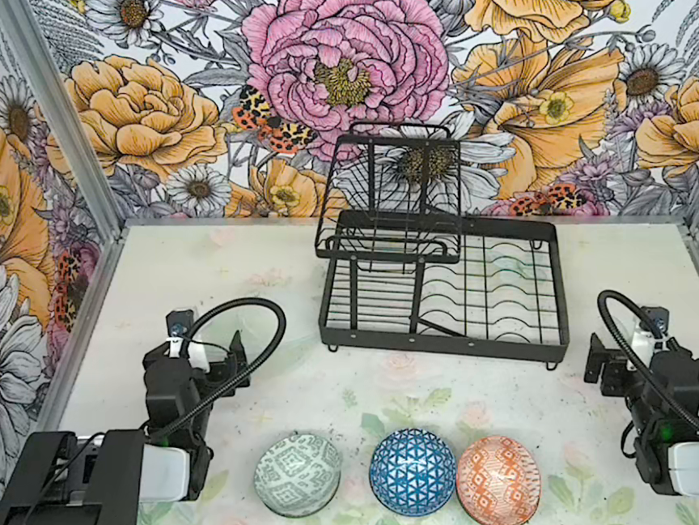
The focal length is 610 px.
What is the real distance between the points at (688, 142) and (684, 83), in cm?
13.4
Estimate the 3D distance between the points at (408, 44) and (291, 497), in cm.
71.4
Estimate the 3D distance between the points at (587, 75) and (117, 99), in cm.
80.4
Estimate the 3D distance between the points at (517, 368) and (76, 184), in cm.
86.7
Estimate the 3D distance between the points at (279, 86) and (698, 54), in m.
0.697
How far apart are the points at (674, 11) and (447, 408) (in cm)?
71.3
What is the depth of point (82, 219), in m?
1.171
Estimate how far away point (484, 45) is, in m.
0.994
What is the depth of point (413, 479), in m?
0.872
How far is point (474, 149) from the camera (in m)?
1.146
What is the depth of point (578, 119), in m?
1.105
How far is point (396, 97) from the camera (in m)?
1.067
